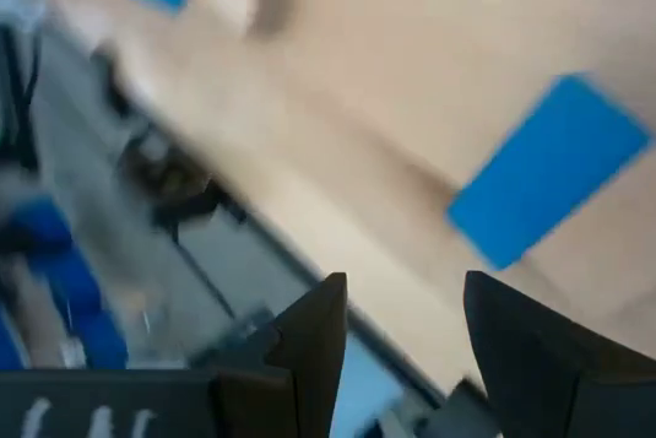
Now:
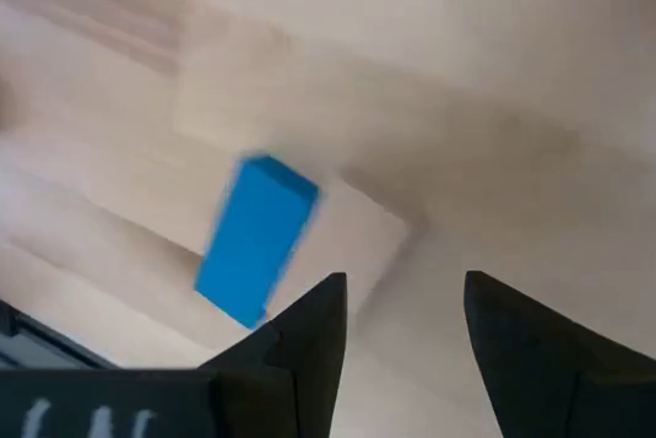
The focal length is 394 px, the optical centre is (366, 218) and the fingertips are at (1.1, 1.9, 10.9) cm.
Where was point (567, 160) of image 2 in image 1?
out of view
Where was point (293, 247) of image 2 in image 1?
[597, 189]
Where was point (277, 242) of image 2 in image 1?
[575, 183]
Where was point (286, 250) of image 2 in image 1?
[585, 193]
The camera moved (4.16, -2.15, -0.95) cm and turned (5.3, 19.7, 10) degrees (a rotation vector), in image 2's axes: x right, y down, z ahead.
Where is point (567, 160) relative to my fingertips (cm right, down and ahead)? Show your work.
In image 1: out of view, so can't triangulate
Depth ≈ 11.1 cm
Right of the camera = (x − centre x) × depth ÷ focal length = (567 − 366) × 11.1 ÷ 394 = 5.7 cm
Down from the camera = (y − centre y) × depth ÷ focal length = (160 − 218) × 11.1 ÷ 394 = -1.6 cm
From the fingertips = (right, down, depth) − fingertips = (5.7, -1.6, 11.1) − (1.1, 1.9, 10.9) = (4.6, -3.5, 0.2) cm
If I closed now, would that point be between the fingertips? no
